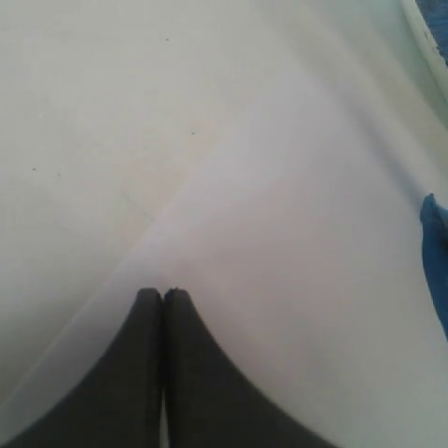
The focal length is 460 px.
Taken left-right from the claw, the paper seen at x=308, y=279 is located 1.8 inches to the right.
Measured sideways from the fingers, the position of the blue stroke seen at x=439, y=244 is 4.3 inches to the right.
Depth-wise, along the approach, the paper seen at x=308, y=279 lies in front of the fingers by 1.1 inches.
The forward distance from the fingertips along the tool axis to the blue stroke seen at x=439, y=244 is 2.5 inches.
